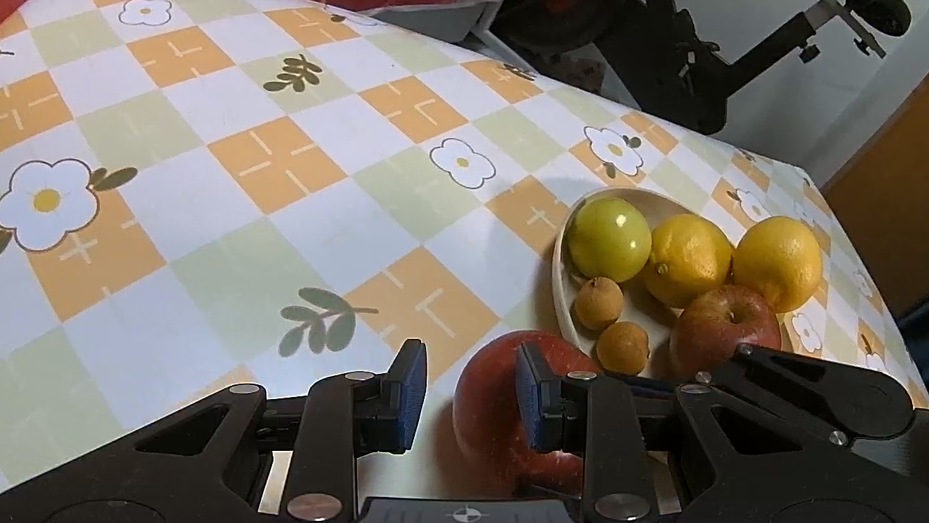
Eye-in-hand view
<question>Is the claim 'the lemon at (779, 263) is not on the right side of the photo' correct?</question>
<answer>No</answer>
<question>A scanner reads this picture one horizontal line at a time, beginning with the top line. Which of the red apple at (725, 317) or the green apple at (608, 234) does it reach first?</question>
<answer>The green apple</answer>
<question>To narrow the gap between the lemon and the green apple at (608, 234) by nudging only the green apple at (608, 234), which side of the green apple at (608, 234) do you touch, left or right, in the camera's view?</question>
<answer>Left</answer>
<question>Tearing strips off a print of this image starting at its bottom, which of the green apple at (608, 234) or the red apple at (725, 317) is torn away first?</question>
<answer>The red apple</answer>
